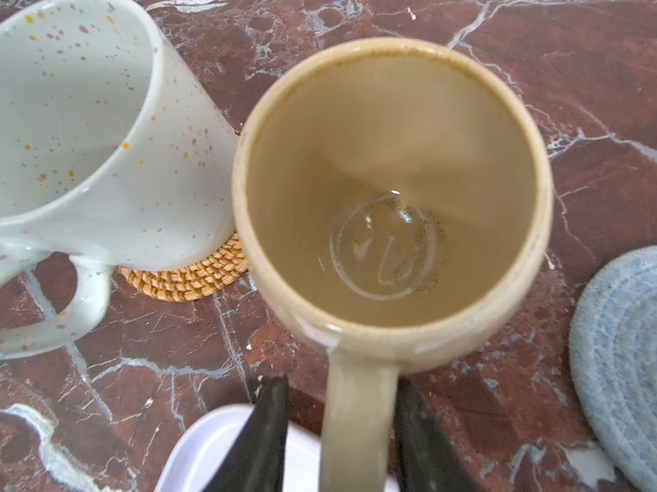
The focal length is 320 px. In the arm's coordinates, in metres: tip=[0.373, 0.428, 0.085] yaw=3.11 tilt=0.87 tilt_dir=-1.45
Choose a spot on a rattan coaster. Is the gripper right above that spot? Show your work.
Rattan coaster: at (187, 277)
Where the gripper would land: (332, 392)
Error right in the image ≈ -0.095 m
Error up in the image ≈ 0.048 m
Image right, in the arm's axes = (cos(yaw), sin(yaw)) = (cos(3.11), sin(3.11)) = (-1.000, 0.032)
Image up, in the arm's axes = (-sin(yaw), cos(yaw)) = (-0.032, -1.000)
Move = error right · image right + error up · image up = -0.095 · (-1.000, 0.032) + 0.048 · (-0.032, -1.000) = (0.093, -0.051) m
Target = tip + move = (0.373, 0.428) + (0.093, -0.051) = (0.466, 0.377) m
Length of the move = √(0.093² + (-0.051)²) = 0.106 m
Lined up (within 0.02 m)? 0.106 ≥ 0.02, so no
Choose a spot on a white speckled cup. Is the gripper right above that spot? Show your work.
White speckled cup: at (39, 119)
Where the gripper would land: (332, 392)
Error right in the image ≈ -0.131 m
Error up in the image ≈ 0.102 m
Image right, in the arm's axes = (cos(yaw), sin(yaw)) = (cos(3.11), sin(3.11)) = (-1.000, 0.032)
Image up, in the arm's axes = (-sin(yaw), cos(yaw)) = (-0.032, -1.000)
Move = error right · image right + error up · image up = -0.131 · (-1.000, 0.032) + 0.102 · (-0.032, -1.000) = (0.128, -0.106) m
Target = tip + move = (0.373, 0.428) + (0.128, -0.106) = (0.501, 0.322) m
Length of the move = √(0.128² + (-0.106)²) = 0.166 m
Lined up (within 0.02 m)? 0.166 ≥ 0.02, so no
